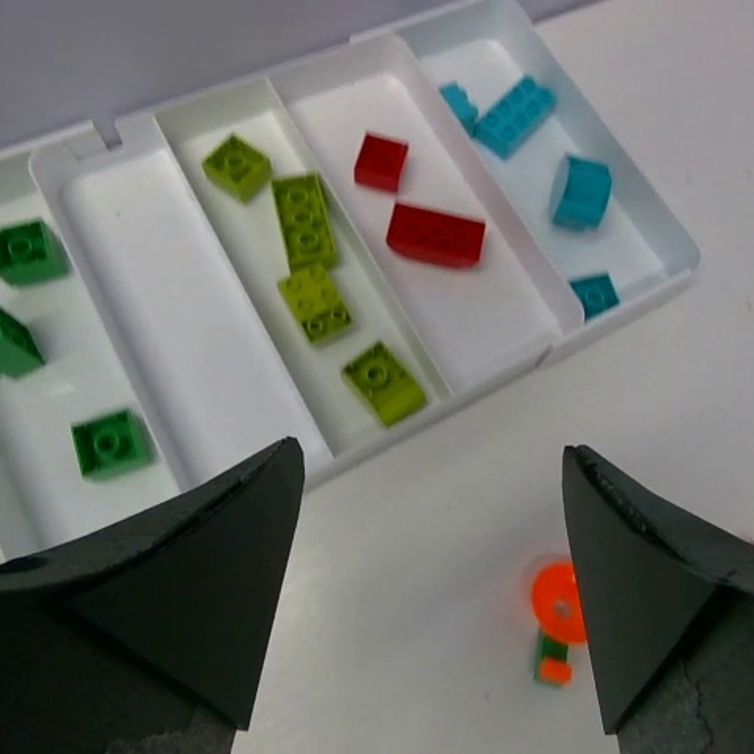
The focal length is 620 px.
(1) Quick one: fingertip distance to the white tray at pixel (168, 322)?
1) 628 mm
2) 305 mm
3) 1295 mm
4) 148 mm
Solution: 2
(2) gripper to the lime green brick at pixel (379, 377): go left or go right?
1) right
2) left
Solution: 2
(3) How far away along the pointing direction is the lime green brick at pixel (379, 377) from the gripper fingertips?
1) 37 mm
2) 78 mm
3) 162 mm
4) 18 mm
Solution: 3
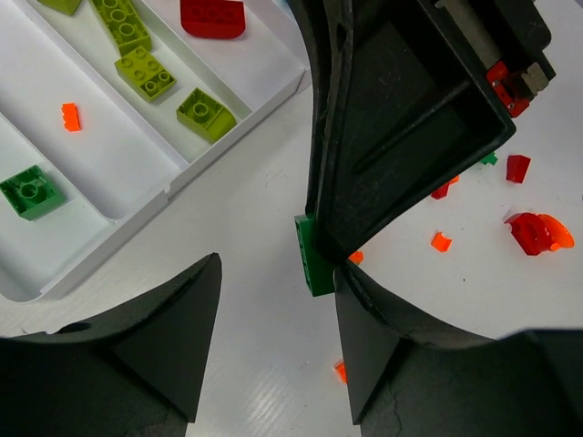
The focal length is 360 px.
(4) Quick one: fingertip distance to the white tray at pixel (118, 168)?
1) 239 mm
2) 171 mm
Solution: 1
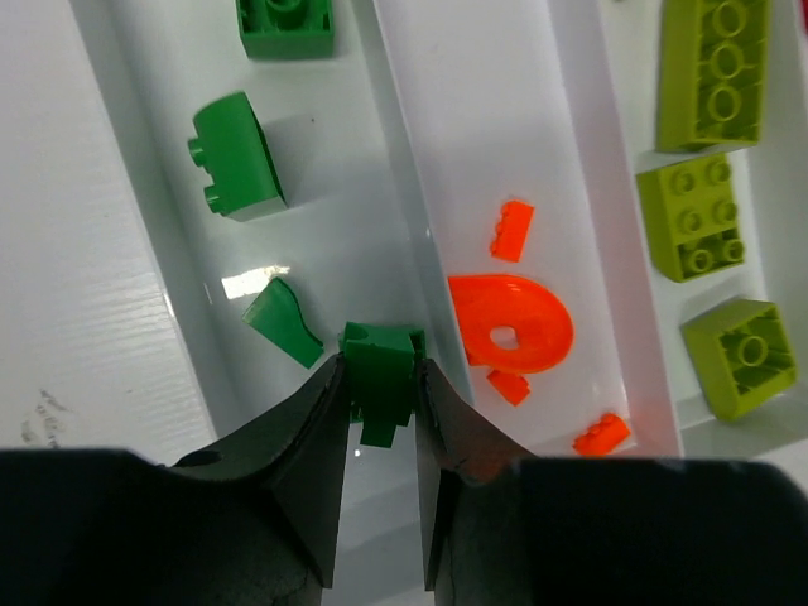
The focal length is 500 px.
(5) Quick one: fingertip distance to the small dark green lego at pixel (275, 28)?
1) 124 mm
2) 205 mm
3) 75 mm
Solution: 1
